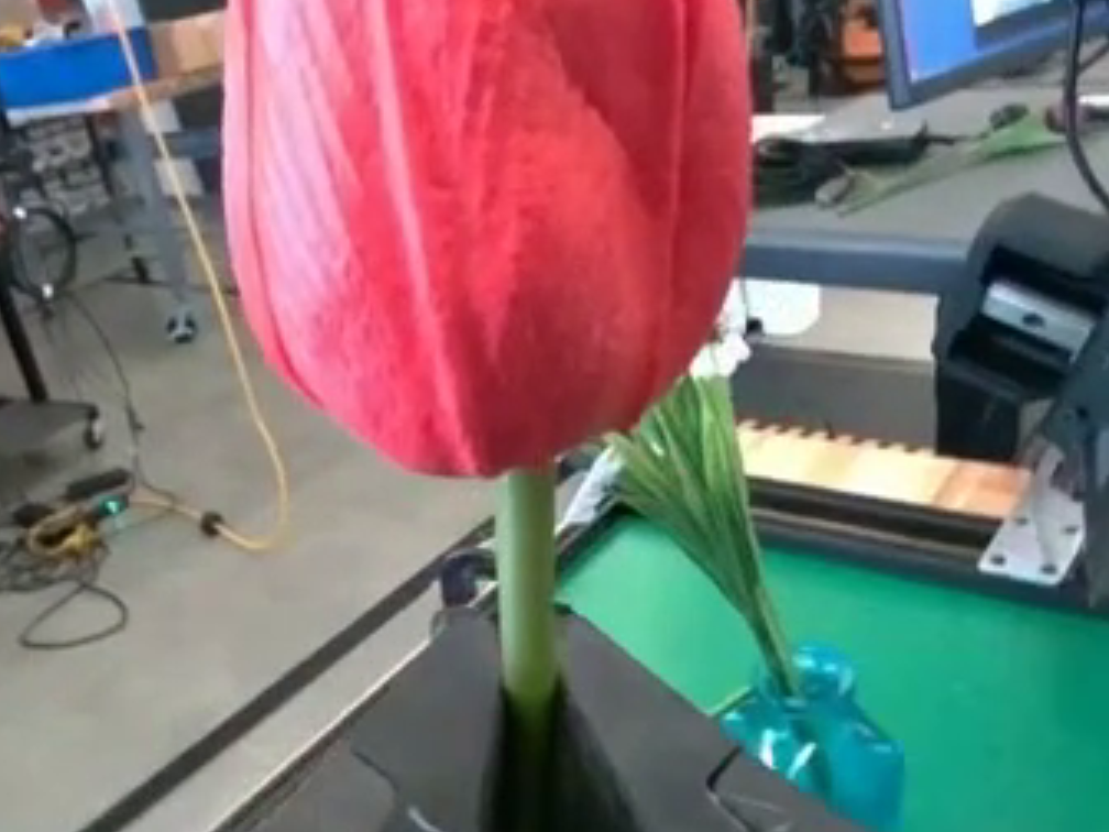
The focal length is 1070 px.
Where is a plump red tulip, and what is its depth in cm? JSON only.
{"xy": [486, 61], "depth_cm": 7.3}
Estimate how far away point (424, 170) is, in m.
0.076
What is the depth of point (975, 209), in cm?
98.7
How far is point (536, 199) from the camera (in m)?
0.076
